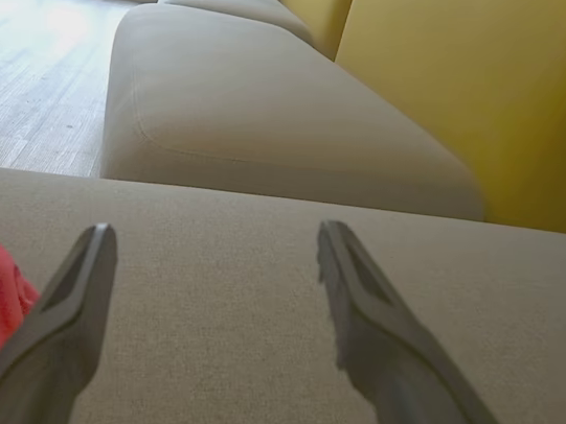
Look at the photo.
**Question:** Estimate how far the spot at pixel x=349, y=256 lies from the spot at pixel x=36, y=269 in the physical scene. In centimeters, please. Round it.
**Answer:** 27 cm

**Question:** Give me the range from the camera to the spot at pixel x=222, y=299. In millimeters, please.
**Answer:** 329 mm

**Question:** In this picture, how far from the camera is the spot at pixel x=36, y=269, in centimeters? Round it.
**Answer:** 31 cm

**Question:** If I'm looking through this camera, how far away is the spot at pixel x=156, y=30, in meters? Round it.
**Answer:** 1.14 m

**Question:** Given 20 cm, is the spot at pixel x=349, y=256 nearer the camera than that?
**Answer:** Yep

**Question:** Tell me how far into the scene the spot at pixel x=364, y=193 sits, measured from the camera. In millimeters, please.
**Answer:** 737 mm

